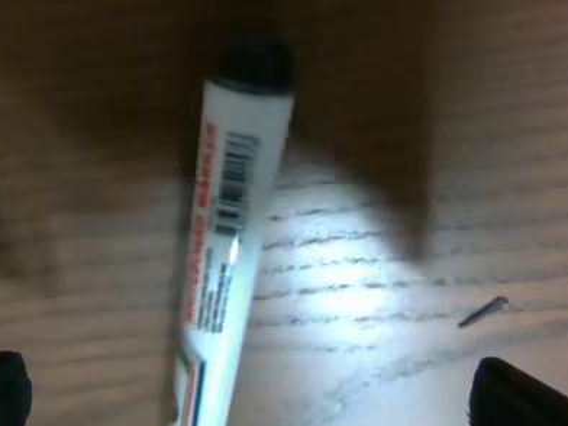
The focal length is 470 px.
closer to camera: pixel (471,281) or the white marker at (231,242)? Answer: white marker at (231,242)
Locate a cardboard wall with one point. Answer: No cardboard wall in this image.
